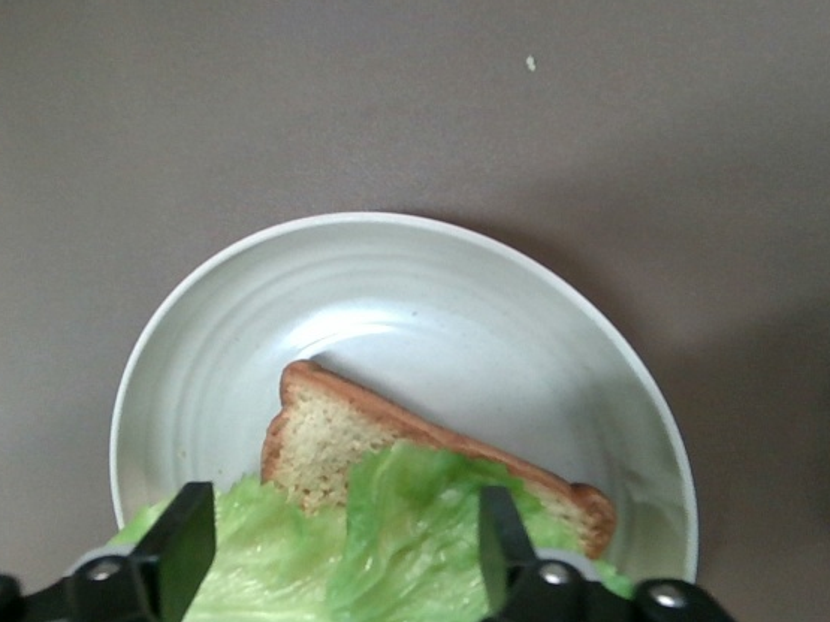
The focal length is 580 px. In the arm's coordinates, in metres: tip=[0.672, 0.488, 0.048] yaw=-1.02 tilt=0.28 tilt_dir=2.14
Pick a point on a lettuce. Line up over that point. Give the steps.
Lettuce: at (377, 576)
Going straight down, the gripper lands at: (357, 500)
Offset right in the picture ≈ 0.008 m
Offset up in the picture ≈ -0.019 m
Picture right, in the arm's axes = (cos(yaw), sin(yaw)) = (cos(-1.02), sin(-1.02)) = (0.523, -0.852)
Picture up, in the arm's axes = (-sin(yaw), cos(yaw)) = (0.852, 0.523)
Move = offset right × picture right + offset up × picture up = 0.008 × (0.523, -0.852) + (-0.019) × (0.852, 0.523) = (-0.012, -0.017) m
Target = tip + move = (0.672, 0.488) + (-0.012, -0.017) = (0.660, 0.471) m
Length of the move = √((-0.012)² + (-0.017)²) = 0.021 m
Already lined up (within 0.02 m)? 0.021 ≥ 0.02, so no
